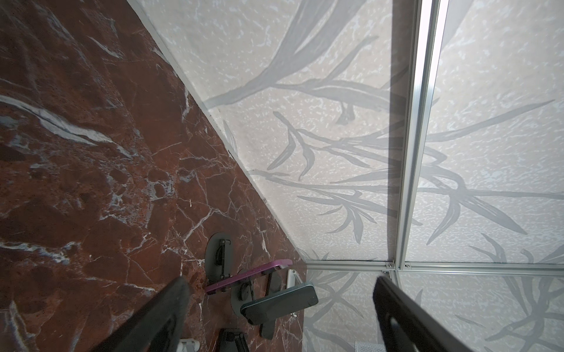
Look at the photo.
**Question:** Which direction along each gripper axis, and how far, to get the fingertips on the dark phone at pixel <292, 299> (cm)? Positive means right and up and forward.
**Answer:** (2.6, -28.8, 18.1)

